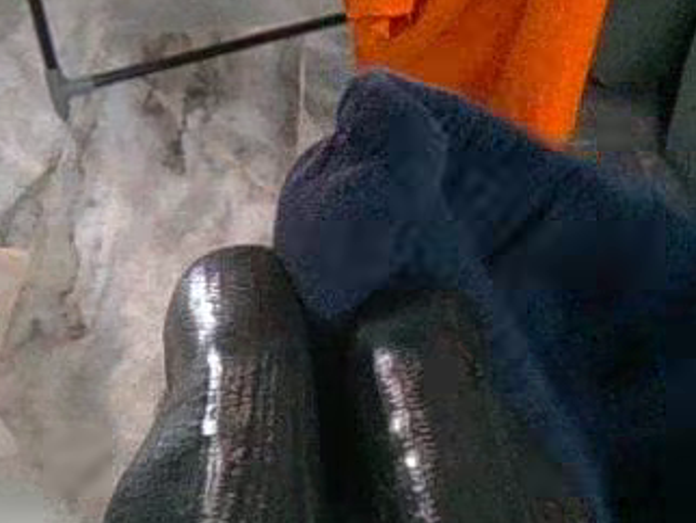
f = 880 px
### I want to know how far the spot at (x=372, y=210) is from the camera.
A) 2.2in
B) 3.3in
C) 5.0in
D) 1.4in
B) 3.3in

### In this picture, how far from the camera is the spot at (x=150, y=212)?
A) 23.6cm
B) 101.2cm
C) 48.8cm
B) 101.2cm

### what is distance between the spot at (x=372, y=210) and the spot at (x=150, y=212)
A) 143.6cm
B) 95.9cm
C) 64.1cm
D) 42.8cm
B) 95.9cm

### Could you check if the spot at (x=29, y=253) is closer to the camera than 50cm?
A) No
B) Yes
A) No

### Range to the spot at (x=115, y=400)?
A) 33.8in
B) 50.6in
A) 33.8in

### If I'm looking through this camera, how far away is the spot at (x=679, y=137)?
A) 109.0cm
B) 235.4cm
A) 109.0cm

